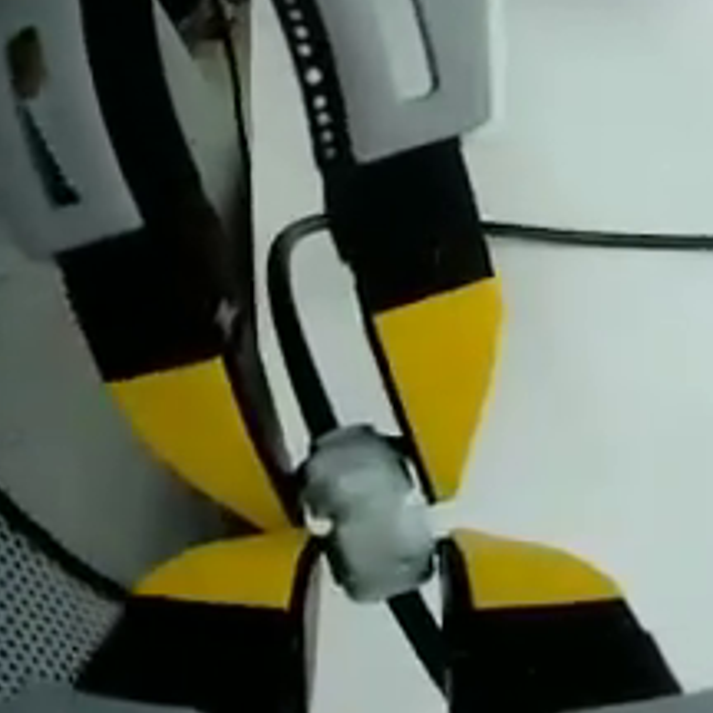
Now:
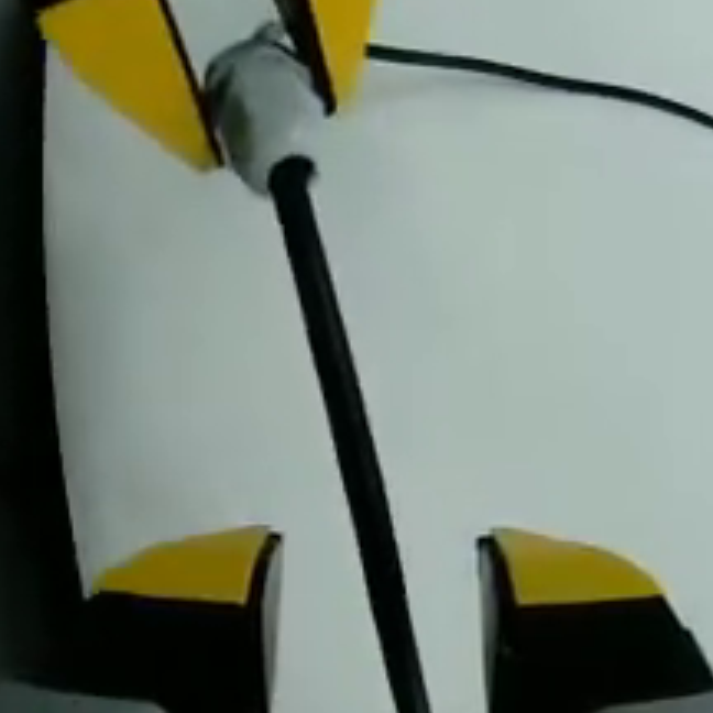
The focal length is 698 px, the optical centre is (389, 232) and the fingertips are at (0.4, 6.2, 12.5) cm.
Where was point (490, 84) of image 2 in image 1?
[652, 255]
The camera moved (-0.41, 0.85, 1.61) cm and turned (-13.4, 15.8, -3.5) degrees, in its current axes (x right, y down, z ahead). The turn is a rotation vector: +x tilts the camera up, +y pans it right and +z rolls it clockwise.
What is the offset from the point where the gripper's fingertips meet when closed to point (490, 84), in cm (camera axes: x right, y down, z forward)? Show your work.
Same point in image 1: (652, 255)
Lens distortion: too large to triangulate
Depth by eye ≈ 32.6 cm
Right of the camera ≈ 4.8 cm
Down from the camera ≈ -7.1 cm
From the fingertips = (right, down, depth) − fingertips = (4.8, -7.1, 32.6) − (0.4, 6.2, 12.5) = (4.4, -13.3, 20.1) cm
Between the fingers? no
